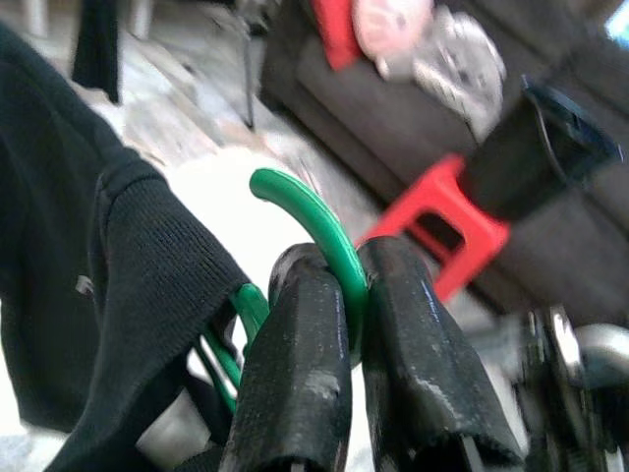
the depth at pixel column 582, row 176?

Depth: 88.1 centimeters.

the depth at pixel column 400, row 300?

Depth: 6.7 centimeters.

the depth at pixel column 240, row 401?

Depth: 5.9 centimeters.

